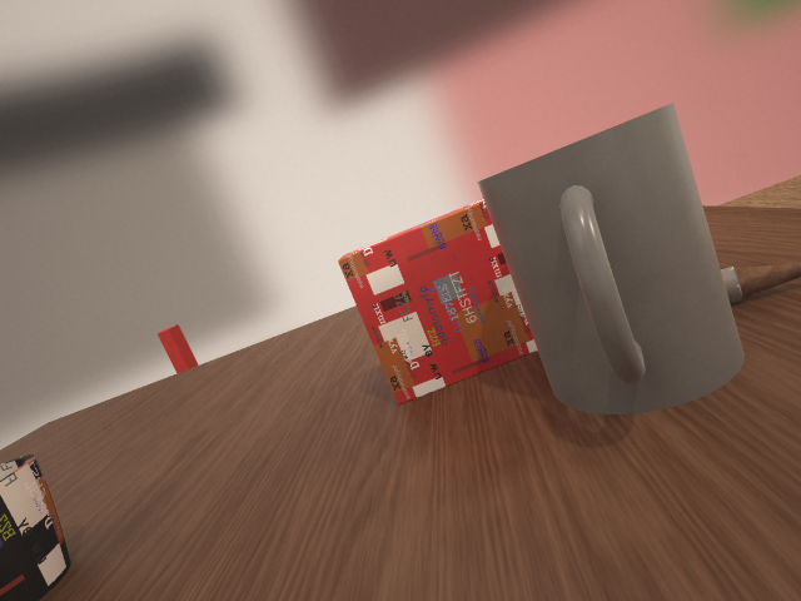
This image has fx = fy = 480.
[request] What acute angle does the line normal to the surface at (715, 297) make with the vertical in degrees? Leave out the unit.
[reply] 90
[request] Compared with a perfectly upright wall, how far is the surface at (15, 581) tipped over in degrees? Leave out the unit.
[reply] 11
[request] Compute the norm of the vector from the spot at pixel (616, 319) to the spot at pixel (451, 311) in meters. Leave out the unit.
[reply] 0.142
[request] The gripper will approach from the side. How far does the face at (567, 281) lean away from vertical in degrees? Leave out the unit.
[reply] 0
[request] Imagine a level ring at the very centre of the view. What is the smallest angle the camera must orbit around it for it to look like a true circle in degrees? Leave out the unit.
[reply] 80
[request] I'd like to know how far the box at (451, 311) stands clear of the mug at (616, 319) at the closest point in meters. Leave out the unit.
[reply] 0.026
